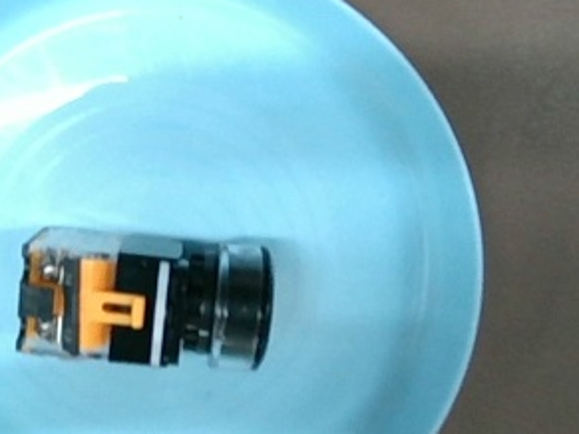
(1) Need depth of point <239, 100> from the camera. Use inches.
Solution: 8.7 in.
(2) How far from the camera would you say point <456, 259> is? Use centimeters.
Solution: 22.5 cm.
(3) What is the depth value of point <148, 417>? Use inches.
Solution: 9.1 in.
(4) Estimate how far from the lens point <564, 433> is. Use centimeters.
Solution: 25.2 cm.
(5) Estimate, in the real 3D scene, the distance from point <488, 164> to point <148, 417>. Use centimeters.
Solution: 12.7 cm.
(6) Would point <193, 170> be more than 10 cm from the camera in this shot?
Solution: Yep.
